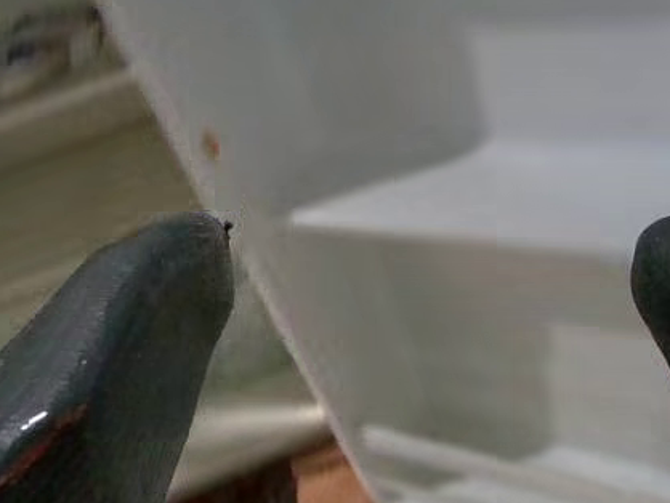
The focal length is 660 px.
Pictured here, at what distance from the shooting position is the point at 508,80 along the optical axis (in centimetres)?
33.4

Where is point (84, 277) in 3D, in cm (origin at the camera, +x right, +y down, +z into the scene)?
(-2.7, 0.3, 7.5)

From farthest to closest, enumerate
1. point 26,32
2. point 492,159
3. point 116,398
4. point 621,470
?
point 26,32 → point 621,470 → point 492,159 → point 116,398

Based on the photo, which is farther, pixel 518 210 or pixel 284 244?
pixel 284 244

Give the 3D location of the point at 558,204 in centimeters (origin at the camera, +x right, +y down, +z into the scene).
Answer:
(11.7, -2.5, 32.9)

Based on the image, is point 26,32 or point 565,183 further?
point 26,32

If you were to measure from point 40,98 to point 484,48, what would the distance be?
0.407 metres

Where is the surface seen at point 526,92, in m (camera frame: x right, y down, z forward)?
(0.102, -0.085, 0.334)

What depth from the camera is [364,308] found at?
503mm

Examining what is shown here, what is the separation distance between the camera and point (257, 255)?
41.3cm

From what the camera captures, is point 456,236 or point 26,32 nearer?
point 456,236

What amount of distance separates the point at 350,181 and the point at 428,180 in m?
0.050

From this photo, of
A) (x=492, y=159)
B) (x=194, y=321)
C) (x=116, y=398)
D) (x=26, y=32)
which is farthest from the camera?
(x=26, y=32)

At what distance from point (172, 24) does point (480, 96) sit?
0.542 feet

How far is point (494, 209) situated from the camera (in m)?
0.343

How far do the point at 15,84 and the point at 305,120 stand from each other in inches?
12.50

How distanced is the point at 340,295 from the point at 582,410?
0.721ft

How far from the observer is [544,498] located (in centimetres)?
52.7

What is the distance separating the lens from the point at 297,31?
0.369 meters

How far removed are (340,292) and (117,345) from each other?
0.408 meters

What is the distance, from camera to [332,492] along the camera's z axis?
75.1cm

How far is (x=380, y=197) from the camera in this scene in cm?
38.0

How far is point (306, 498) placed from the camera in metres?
0.755
